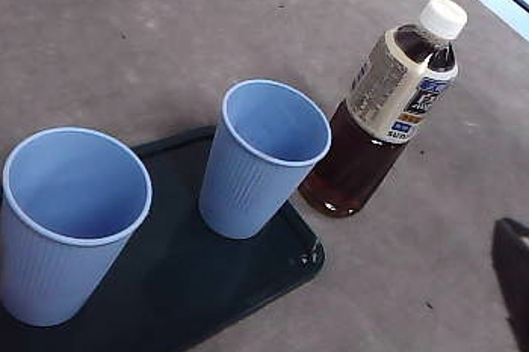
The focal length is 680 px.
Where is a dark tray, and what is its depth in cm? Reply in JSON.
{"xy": [183, 281], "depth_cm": 49.6}
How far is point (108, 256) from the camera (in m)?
0.384
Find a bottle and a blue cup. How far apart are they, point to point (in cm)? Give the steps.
Bottle: pixel (408, 70), depth ≈ 48.6 cm
Blue cup: pixel (76, 186), depth ≈ 43.5 cm
Difference in the image plane ≈ 23.5 cm
Depth difference = 48.6 - 43.5 = 5.1 cm
Distance = sqrt(difference in the image plane^2 + depth difference^2) = sqrt(23.5^2 + 5.1^2) = 24.0 cm
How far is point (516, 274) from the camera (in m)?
0.111
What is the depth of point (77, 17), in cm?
67.9
